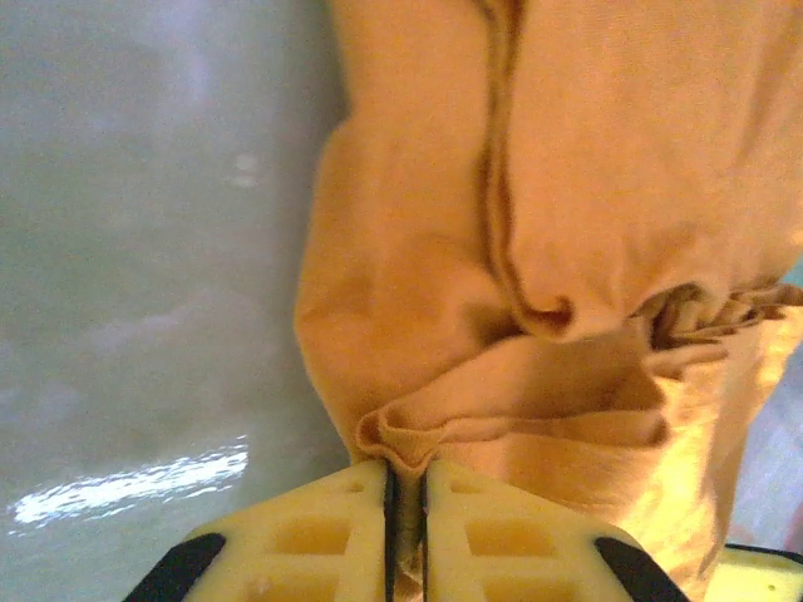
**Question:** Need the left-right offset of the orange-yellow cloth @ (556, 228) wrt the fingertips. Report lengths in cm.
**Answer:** right 3.7 cm

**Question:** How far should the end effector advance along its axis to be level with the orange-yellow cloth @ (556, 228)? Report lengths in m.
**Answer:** 0.048 m

